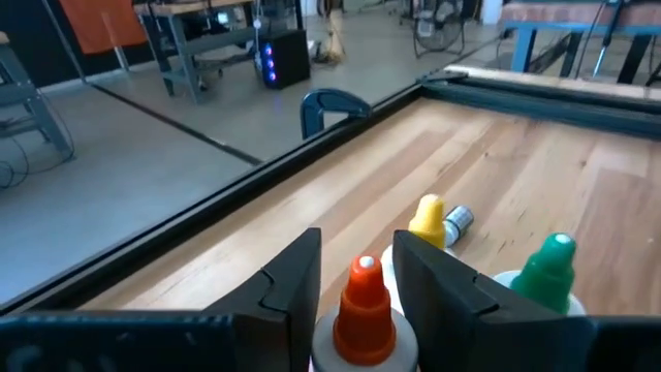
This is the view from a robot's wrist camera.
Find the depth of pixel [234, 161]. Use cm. Pixel [234, 161] has a depth from the camera of 217.5 centimeters.
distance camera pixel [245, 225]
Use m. Looking through the camera, pixel [245, 225] is about 0.288 meters away.
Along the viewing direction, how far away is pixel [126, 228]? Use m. The depth of pixel [126, 228] is 1.686 meters.
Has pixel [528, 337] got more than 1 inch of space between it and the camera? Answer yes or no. yes
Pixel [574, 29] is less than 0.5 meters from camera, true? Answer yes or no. no
